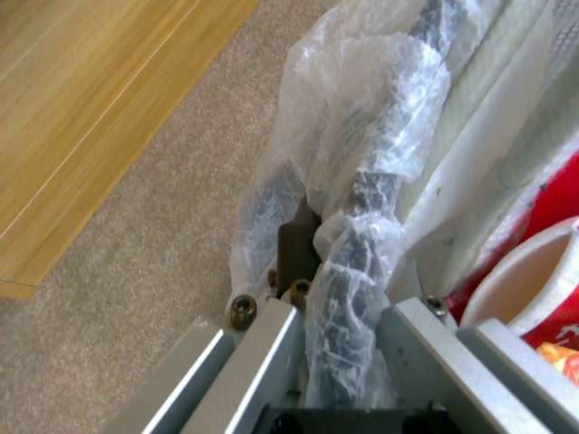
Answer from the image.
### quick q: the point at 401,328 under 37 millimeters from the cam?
No.

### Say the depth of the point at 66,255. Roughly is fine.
~396 millimeters.

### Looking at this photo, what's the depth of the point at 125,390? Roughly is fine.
~365 millimeters.

